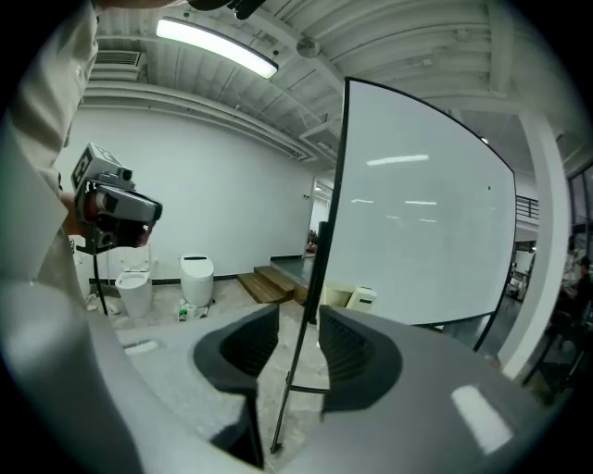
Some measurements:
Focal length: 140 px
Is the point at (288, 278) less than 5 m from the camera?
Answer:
yes
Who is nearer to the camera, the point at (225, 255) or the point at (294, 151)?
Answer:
That's the point at (225, 255).
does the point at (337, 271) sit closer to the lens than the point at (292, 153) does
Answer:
yes
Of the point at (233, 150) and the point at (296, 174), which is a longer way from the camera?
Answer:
The farther one is the point at (296, 174).
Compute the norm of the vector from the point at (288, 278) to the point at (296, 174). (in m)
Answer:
That's roughly 2.21 m.
